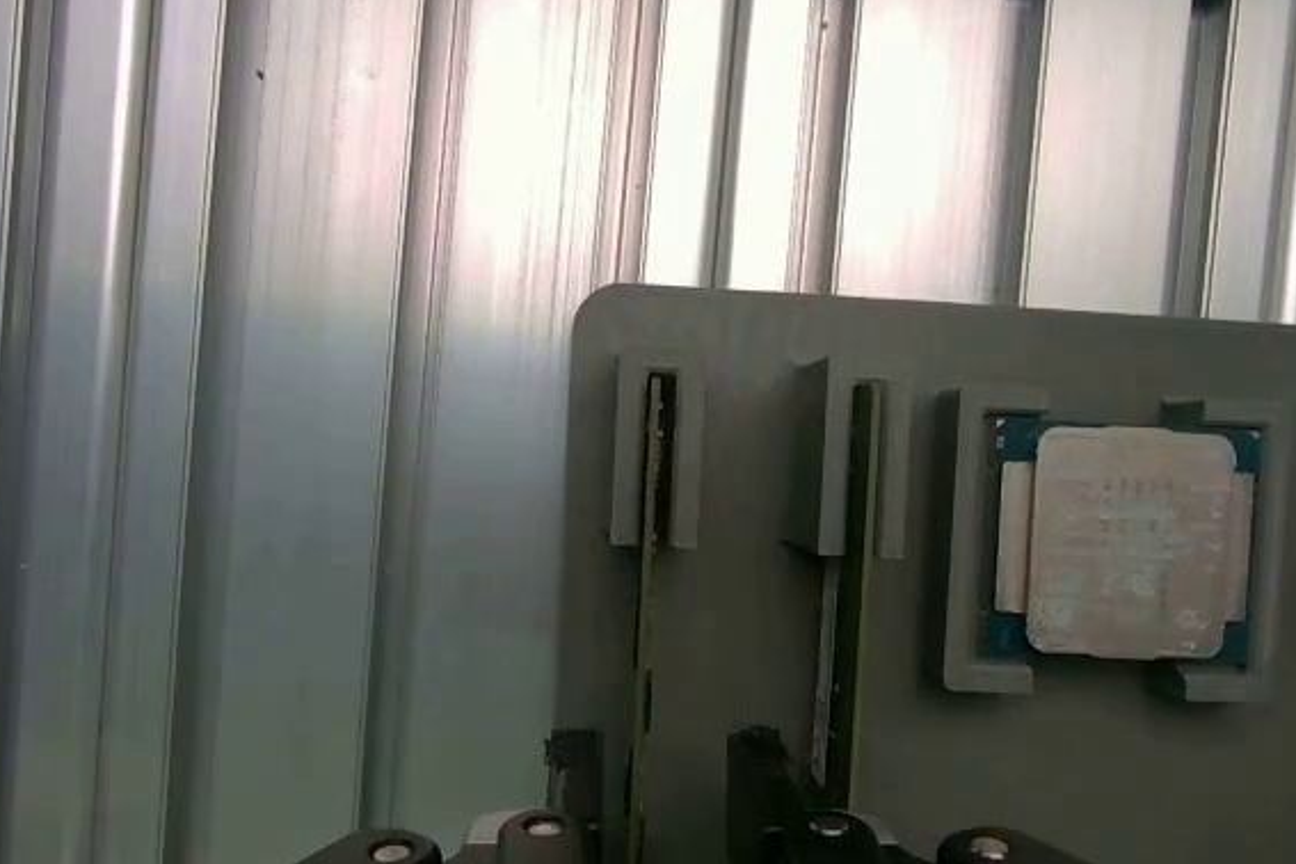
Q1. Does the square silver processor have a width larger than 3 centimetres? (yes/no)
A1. Yes

